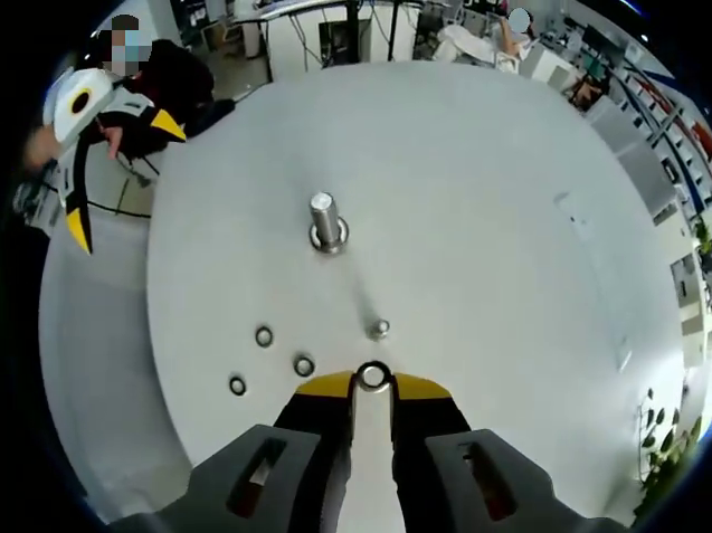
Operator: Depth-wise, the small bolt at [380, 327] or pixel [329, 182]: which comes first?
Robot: Looks like the small bolt at [380, 327].
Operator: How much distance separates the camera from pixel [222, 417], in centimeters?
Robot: 16.9 centimeters, roughly.
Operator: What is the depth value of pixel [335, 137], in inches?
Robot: 11.0 inches, roughly.
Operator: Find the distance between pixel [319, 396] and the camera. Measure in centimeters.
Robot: 8.1 centimeters or so.
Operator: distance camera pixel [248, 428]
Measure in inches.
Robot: It's about 6.6 inches away.
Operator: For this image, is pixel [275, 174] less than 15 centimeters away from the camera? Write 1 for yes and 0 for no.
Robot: 0
